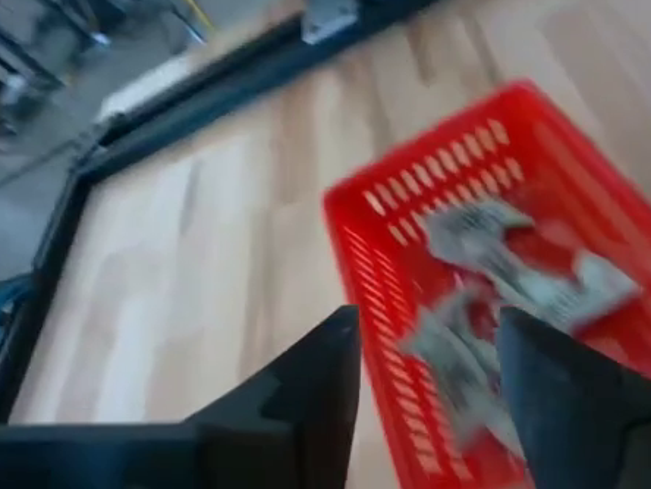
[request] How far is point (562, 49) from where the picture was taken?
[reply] 27.7cm
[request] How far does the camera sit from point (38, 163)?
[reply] 326.9cm
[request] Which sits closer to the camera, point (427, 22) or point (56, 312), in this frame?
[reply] point (427, 22)
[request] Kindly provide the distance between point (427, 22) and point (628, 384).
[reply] 36.2cm
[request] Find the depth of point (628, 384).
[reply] 6.3cm
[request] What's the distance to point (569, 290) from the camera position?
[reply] 18.6cm
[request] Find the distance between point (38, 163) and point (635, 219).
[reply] 369.6cm
